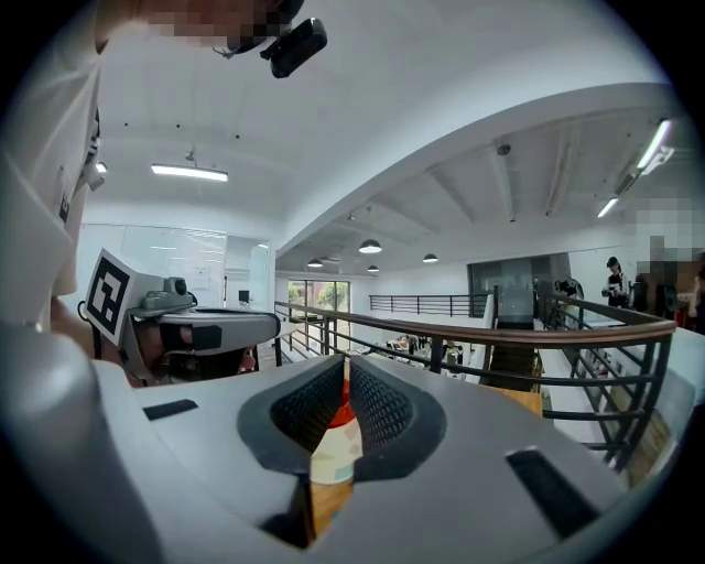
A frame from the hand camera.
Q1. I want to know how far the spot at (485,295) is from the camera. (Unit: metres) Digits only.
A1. 4.98

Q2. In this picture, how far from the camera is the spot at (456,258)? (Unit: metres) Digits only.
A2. 5.60

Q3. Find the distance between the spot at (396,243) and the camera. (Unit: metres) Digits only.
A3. 7.23

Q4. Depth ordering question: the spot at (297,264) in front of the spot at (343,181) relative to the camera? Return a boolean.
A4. false

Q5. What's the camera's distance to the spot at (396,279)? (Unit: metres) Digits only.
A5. 7.66

